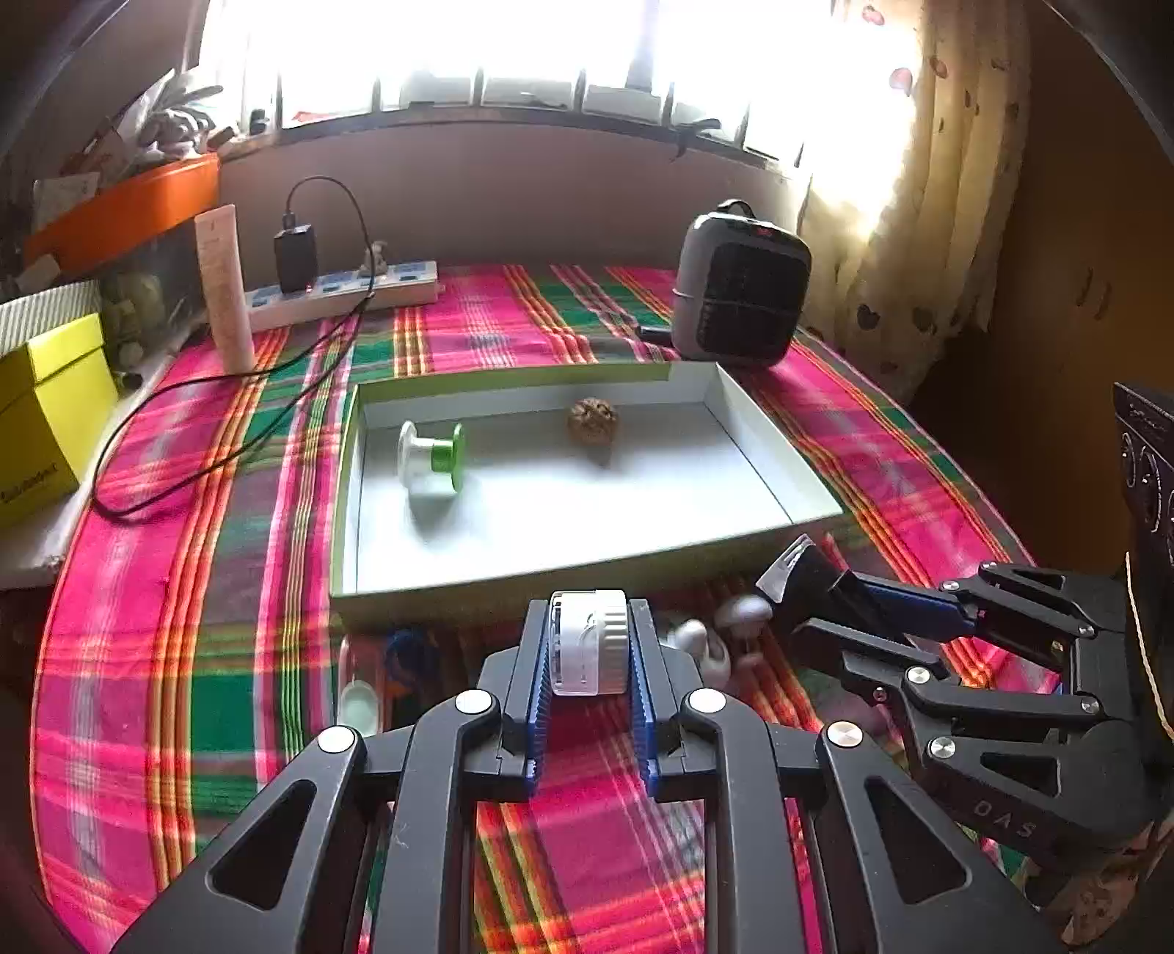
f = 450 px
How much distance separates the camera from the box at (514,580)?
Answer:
Approximately 16.2cm
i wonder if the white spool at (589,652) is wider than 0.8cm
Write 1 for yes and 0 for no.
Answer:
1
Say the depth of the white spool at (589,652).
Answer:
Approximately 9.9cm
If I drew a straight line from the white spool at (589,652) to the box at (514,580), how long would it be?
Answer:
Approximately 6.9cm
